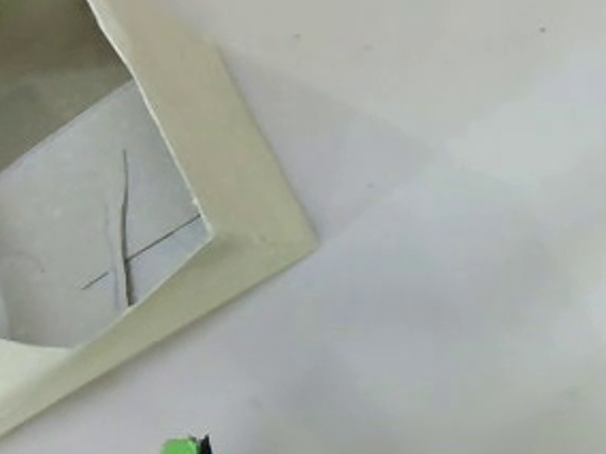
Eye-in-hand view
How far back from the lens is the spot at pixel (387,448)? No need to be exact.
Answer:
about 24 cm
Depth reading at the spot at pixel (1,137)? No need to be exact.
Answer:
about 26 cm
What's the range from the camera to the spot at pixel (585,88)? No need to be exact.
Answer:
about 23 cm
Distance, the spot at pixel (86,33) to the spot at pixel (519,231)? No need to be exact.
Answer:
about 15 cm
